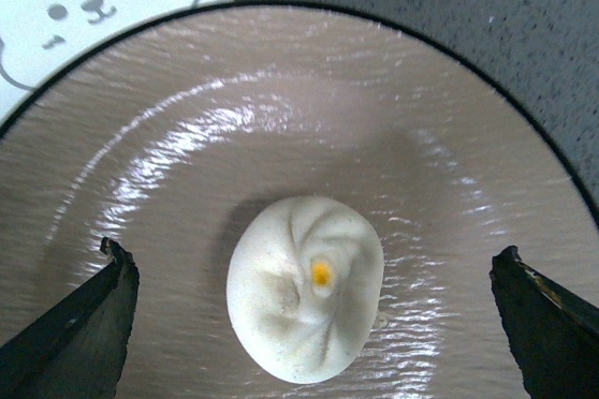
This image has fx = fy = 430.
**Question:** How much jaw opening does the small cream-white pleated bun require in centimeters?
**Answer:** 4.7

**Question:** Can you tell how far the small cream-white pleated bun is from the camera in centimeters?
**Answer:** 12.5

